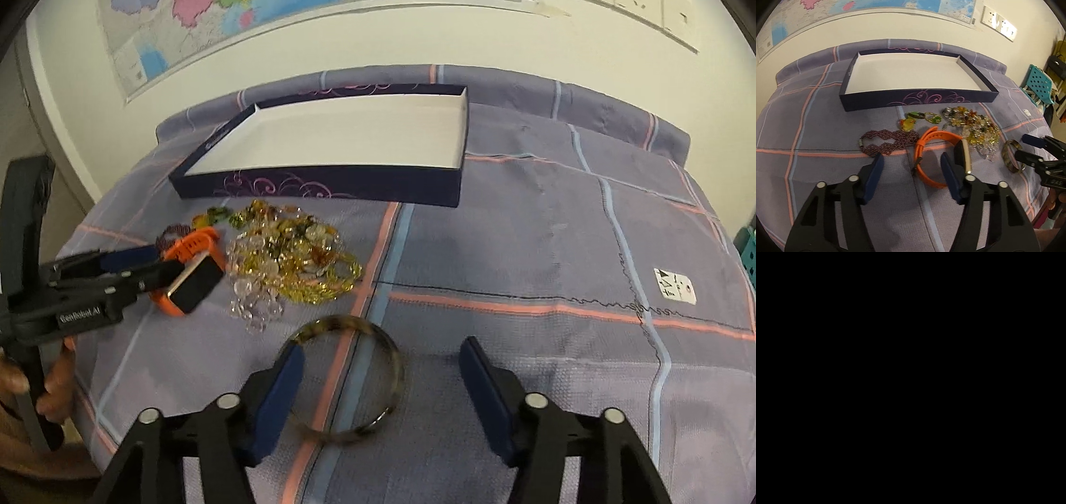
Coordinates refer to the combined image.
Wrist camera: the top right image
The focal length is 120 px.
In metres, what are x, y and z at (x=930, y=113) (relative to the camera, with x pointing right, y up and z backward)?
(0.027, 0.016, -0.173)

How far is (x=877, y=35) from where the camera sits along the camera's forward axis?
27.7 centimetres

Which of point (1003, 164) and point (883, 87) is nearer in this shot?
point (1003, 164)

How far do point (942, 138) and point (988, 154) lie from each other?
0.074m

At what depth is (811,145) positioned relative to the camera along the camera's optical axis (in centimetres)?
11.5

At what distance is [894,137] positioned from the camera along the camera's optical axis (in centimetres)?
14.2

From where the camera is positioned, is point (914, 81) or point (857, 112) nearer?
point (857, 112)

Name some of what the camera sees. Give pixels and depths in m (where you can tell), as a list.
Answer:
- purple beaded band [888, 141]
- dark tray [918, 97]: 0.171 m
- checked cloth [823, 120]: 0.142 m

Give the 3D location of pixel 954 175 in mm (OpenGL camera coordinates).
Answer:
(31, -37, -78)

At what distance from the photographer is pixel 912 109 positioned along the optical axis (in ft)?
0.574

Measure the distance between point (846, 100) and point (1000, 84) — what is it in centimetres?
42.5

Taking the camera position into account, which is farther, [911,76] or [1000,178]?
[911,76]

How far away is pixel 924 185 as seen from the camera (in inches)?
4.39

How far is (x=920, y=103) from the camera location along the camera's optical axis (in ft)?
0.595

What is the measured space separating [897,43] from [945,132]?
12.41 inches

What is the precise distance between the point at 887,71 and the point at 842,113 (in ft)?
0.433

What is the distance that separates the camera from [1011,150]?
0.148 meters

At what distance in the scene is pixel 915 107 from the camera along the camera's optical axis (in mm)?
179
